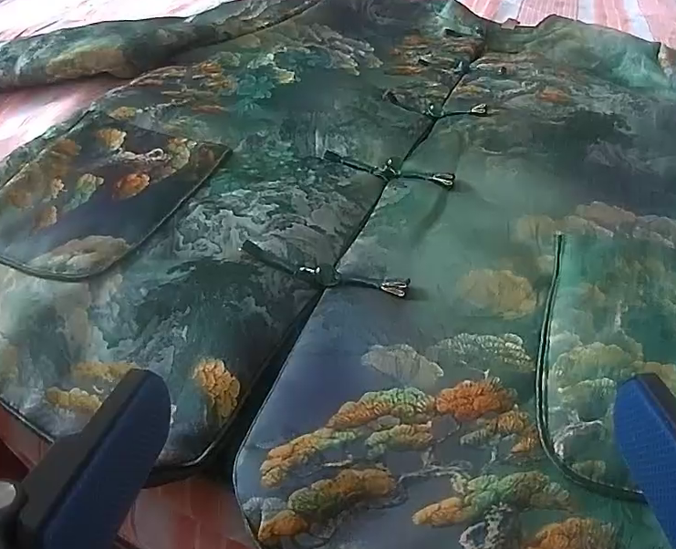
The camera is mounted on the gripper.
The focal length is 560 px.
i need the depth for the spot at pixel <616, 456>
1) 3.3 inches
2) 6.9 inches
2) 6.9 inches
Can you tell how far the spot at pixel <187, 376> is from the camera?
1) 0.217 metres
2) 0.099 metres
1) 0.217 metres
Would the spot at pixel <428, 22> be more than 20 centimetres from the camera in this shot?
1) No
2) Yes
2) Yes
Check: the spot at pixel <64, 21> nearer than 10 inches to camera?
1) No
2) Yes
1) No
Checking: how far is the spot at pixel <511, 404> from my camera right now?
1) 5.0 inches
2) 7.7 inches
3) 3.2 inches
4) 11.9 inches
2) 7.7 inches
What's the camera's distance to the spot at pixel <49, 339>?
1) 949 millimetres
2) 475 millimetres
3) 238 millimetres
3) 238 millimetres
